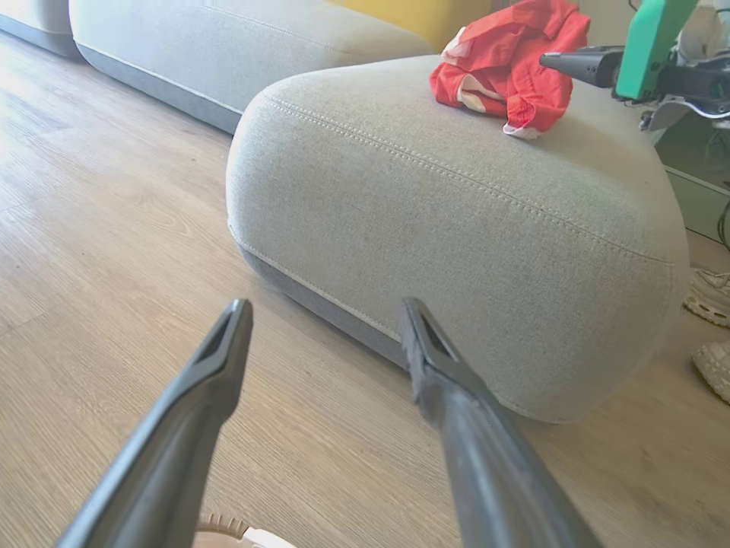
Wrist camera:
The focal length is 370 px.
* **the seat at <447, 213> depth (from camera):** 389 millimetres
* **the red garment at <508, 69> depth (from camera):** 430 millimetres
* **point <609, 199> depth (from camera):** 374 millimetres
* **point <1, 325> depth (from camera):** 479 millimetres
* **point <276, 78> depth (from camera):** 847 millimetres
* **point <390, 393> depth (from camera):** 565 millimetres
